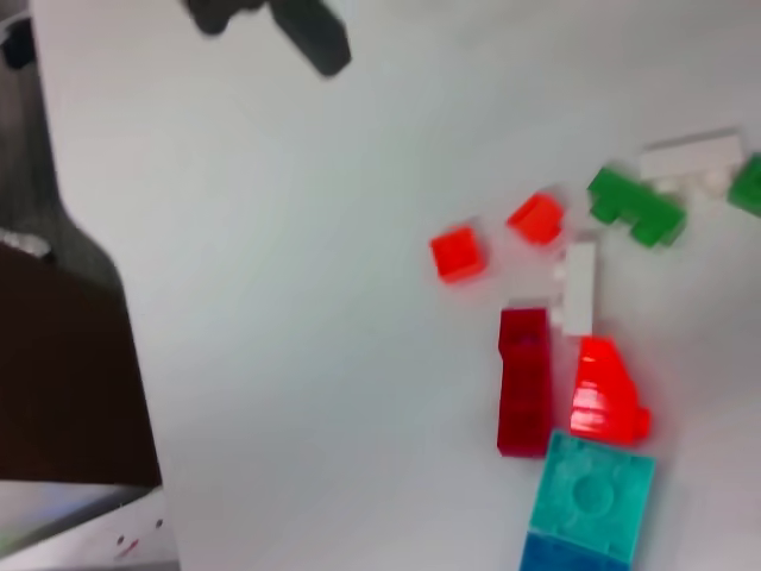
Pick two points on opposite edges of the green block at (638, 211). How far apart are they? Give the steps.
Real size ≈ 3.3 cm
Endpoints: (590, 185), (679, 234)
Size in the image = √((679 - 590)² + (234 - 185)²) = 102 px
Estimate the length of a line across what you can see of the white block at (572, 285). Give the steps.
Real size ≈ 3.2 cm
Endpoints: (571, 336), (574, 243)
Size in the image = √((574 - 571)² + (336 - 243)²) = 93 px
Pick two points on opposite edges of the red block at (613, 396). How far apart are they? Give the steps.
Real size ≈ 2.7 cm
Endpoints: (607, 441), (619, 357)
Size in the image = √((619 - 607)² + (441 - 357)²) = 85 px
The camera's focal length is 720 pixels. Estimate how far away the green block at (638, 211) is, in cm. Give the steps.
Distance = focal length × real size / size in the image = 720 × 3.3 / 102 = 23.3 cm
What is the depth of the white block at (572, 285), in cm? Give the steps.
Distance = focal length × real size / size in the image = 720 × 3.2 / 93 = 24.8 cm
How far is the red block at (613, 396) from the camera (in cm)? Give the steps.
Distance = focal length × real size / size in the image = 720 × 2.7 / 85 = 22.9 cm
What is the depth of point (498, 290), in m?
0.261
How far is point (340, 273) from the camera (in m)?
0.285
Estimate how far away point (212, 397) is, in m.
0.291
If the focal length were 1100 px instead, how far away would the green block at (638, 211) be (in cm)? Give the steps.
Distance = focal length × real size / size in the image = 1100 × 3.3 / 102 = 35.6 cm
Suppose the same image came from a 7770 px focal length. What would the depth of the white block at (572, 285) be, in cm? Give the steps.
Distance = focal length × real size / size in the image = 7770 × 3.2 / 93 = 267.4 cm
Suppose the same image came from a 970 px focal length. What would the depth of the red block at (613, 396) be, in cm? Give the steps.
Distance = focal length × real size / size in the image = 970 × 2.7 / 85 = 30.8 cm
